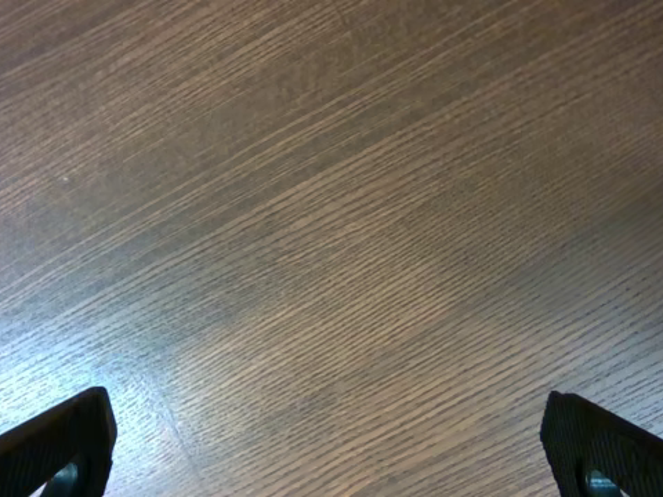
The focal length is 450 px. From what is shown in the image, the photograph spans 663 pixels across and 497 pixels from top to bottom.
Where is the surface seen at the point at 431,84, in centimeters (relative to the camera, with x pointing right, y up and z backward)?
(4.8, 7.9, -21.4)

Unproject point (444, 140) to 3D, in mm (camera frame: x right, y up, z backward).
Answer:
(54, 52, -212)

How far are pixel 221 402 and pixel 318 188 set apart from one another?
0.370 feet

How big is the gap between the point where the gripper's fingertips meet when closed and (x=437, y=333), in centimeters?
12.3

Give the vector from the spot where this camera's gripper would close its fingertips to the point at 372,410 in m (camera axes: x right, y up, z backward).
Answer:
(0.018, -0.042, -0.115)

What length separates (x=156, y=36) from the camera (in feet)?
0.744

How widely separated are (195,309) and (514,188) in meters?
0.163

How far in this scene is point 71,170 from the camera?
22.8 cm

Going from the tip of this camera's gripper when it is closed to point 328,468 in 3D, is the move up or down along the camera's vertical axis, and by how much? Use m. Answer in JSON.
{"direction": "down", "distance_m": 0.069}

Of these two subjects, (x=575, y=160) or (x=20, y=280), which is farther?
(x=20, y=280)

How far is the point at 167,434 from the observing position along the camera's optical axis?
21.8 centimetres

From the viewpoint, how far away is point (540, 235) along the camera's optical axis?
0.677ft

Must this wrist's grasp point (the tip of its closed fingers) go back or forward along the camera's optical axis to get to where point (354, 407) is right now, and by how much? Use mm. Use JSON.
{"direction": "forward", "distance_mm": 115}

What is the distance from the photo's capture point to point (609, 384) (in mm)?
201

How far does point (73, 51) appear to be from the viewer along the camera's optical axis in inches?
9.06

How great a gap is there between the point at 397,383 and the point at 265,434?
0.067 metres

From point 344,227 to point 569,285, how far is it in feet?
0.354

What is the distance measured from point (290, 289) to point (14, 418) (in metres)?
0.154

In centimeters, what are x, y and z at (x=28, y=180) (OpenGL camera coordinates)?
(-15.4, 3.5, -22.9)

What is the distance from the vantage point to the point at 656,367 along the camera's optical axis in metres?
0.199

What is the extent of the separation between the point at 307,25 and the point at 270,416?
191 millimetres

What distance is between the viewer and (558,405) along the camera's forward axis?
90 millimetres

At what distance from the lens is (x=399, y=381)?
20.9 cm

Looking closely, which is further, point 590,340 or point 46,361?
point 46,361

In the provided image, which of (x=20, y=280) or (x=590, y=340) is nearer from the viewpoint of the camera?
(x=590, y=340)
